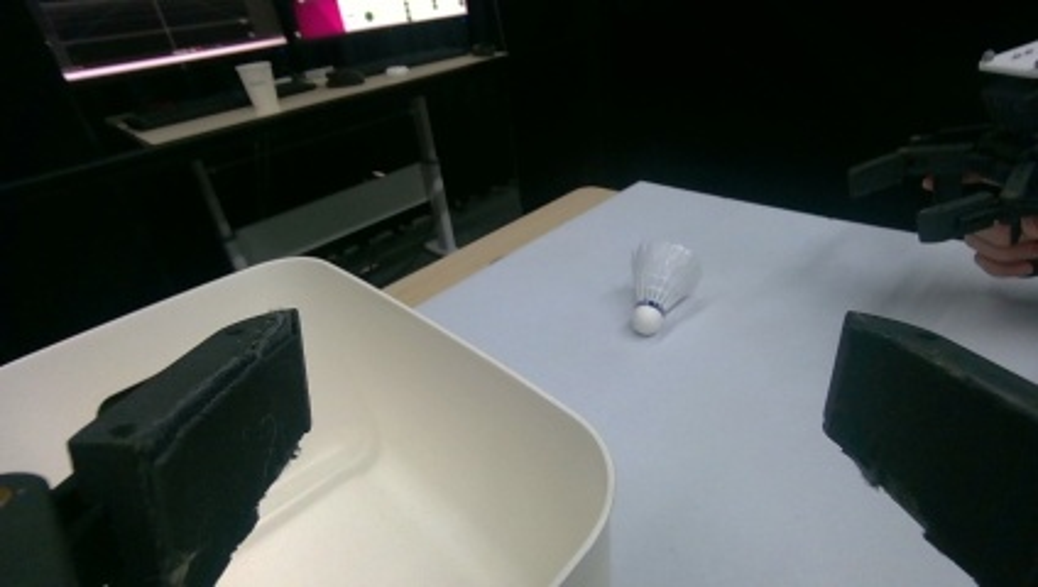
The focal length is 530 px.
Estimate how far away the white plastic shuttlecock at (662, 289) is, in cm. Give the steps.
Physical size ~ 5.1 cm
Endpoints: (635, 289), (691, 289)
Size in pixels = 691 - 635 = 56 px
Distance = focal length * physical size / size in pixels = 530 * 5.1 / 56 = 48.3 cm
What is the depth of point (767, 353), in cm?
41.8
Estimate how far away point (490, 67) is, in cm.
151.6
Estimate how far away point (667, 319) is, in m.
0.474
